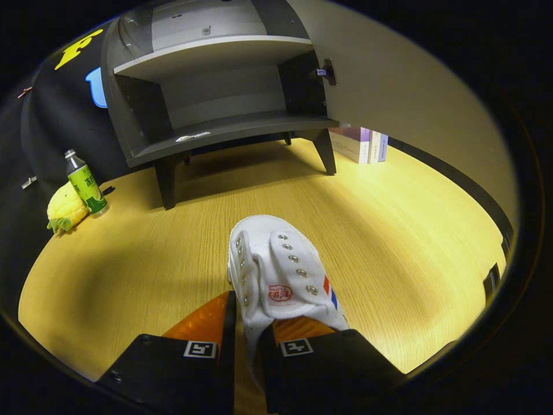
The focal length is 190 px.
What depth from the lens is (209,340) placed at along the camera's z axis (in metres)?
0.067

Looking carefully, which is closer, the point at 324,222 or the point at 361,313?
the point at 361,313

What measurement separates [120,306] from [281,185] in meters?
0.330

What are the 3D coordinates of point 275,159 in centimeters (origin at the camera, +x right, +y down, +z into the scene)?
(-0.1, -13.2, 43.9)

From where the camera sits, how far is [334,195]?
0.299 m

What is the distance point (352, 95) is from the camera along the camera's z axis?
19.9 centimetres

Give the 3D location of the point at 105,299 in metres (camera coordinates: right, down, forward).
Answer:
(-0.216, 0.138, 0.138)

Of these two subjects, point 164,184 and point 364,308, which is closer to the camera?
point 364,308

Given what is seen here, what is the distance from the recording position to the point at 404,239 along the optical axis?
207mm

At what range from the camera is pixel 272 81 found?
1.403 ft

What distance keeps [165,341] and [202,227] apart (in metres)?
0.212

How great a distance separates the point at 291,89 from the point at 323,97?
0.170 meters

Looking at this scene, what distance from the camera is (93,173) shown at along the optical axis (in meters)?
0.448

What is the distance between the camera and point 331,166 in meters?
0.347

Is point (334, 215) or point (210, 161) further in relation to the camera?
point (210, 161)

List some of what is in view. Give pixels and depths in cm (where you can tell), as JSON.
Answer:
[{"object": "counter", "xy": [390, 230], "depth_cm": 22.3}, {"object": "yellow plush toy", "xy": [65, 210]}, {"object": "shoe cabinet", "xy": [218, 86], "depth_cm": 39.9}, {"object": "white shoe", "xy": [275, 276], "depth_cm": 11.8}]

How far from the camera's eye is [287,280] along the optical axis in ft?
0.378

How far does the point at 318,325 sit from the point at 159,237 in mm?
253
